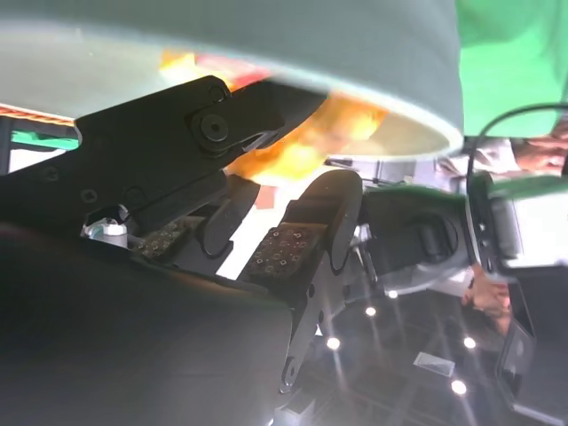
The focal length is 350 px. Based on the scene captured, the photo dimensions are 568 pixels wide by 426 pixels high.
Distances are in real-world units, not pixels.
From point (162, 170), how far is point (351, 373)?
381.7 cm

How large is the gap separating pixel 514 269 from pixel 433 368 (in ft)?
12.281

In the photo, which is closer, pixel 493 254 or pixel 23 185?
pixel 23 185

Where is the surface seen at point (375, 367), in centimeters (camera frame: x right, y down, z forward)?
(87.9, 157.1, 346.1)

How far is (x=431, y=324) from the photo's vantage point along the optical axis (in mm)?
3681

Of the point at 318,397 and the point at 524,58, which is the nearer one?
the point at 524,58

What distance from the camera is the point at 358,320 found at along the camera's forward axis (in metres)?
3.874

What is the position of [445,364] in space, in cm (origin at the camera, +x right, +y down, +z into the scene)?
(154.8, 149.8, 336.5)

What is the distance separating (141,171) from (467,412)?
3.872 meters

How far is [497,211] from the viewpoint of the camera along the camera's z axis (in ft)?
0.629

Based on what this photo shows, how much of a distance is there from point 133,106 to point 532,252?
20.8cm

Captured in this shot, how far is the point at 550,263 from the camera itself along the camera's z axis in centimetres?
18.5

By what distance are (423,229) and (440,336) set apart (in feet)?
12.756

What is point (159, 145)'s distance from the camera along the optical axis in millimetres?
73

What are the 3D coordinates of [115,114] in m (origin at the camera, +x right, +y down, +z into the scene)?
(-0.035, -0.020, 0.069)

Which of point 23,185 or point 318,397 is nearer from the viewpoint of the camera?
point 23,185

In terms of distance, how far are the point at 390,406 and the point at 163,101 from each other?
3749 mm

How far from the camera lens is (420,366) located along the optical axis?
11.130ft

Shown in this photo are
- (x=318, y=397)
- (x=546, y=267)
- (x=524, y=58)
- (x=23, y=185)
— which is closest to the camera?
(x=23, y=185)

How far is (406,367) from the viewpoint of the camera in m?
3.414

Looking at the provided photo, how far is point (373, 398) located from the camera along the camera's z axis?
3261 mm

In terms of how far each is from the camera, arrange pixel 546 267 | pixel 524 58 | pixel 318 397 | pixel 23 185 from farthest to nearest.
pixel 318 397
pixel 524 58
pixel 546 267
pixel 23 185

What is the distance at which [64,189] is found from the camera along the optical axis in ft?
0.207
